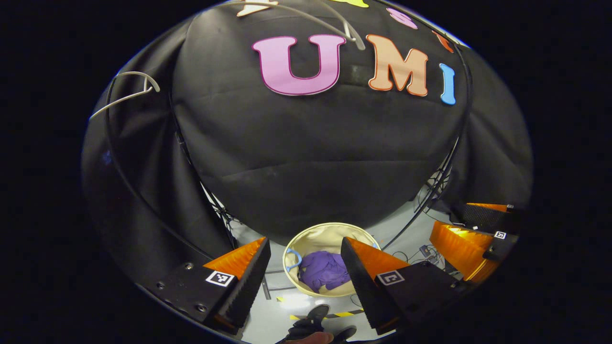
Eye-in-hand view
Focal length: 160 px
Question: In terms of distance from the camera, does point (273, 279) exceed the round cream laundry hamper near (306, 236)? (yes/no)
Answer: yes

